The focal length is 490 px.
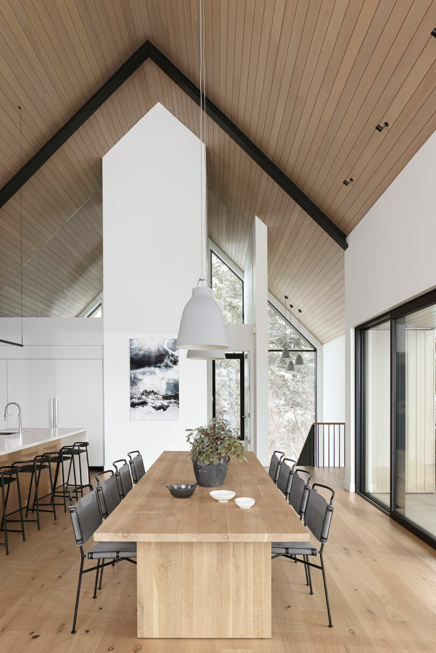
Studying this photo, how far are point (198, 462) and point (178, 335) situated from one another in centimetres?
90

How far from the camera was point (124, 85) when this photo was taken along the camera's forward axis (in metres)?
6.89

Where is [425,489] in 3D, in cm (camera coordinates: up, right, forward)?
(-144, 183, 436)

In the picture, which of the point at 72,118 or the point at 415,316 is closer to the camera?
the point at 415,316

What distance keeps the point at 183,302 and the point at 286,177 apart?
93.3 inches

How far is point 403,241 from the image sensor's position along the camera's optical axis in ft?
14.8

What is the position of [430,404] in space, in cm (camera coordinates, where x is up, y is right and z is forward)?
(-69, 187, 433)

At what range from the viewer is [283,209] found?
7.25 meters

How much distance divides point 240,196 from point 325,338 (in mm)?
4522

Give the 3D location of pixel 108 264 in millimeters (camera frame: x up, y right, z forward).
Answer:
(942, -1674, 7527)

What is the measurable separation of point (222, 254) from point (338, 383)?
3606mm

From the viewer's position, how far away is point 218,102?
20.9 feet

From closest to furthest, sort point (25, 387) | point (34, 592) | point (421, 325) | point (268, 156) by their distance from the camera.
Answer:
point (34, 592)
point (421, 325)
point (268, 156)
point (25, 387)

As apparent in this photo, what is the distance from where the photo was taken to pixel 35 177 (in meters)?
7.09

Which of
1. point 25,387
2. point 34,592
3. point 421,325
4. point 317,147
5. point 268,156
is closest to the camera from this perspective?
point 34,592

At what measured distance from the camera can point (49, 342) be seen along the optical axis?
8055 millimetres

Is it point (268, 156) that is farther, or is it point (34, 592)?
point (268, 156)

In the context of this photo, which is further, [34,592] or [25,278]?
[25,278]

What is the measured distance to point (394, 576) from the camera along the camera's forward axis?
3.62 m

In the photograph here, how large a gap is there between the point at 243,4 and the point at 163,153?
347cm

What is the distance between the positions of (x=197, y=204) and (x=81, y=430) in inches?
149

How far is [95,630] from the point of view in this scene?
2.82m

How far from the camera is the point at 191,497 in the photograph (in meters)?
3.15
